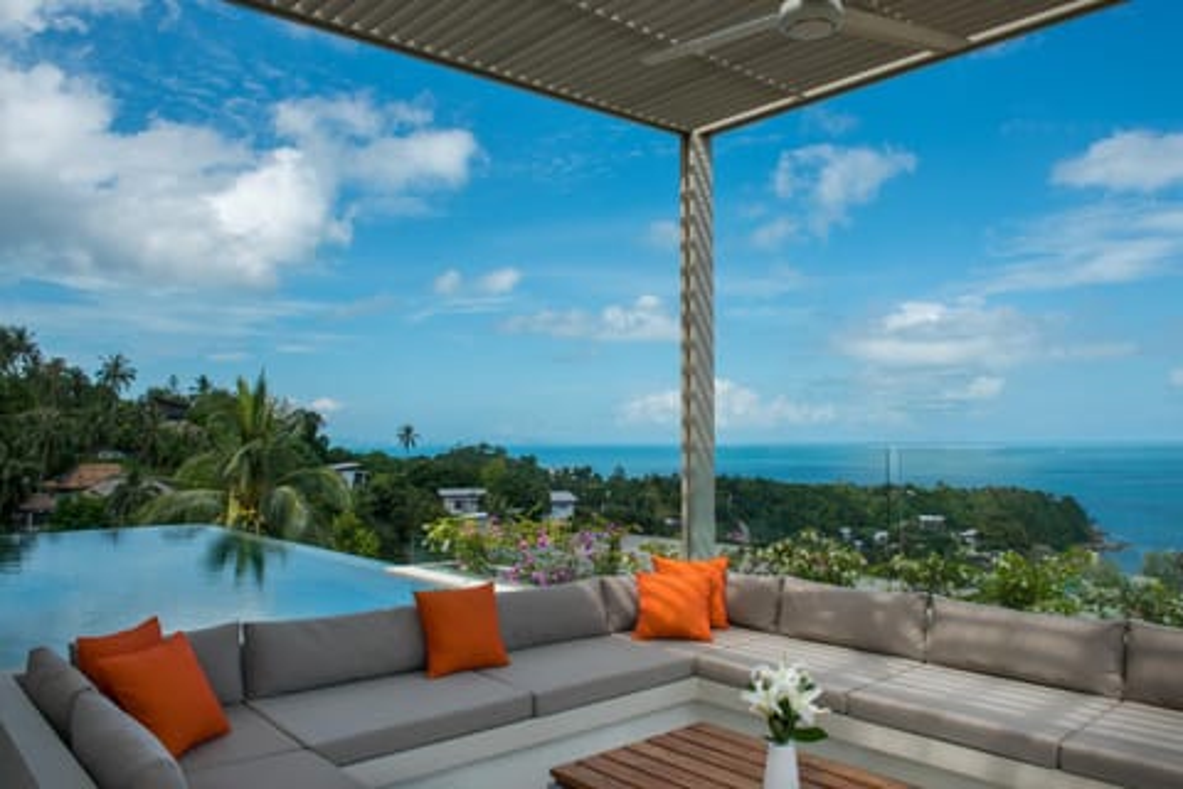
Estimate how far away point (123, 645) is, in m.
2.81
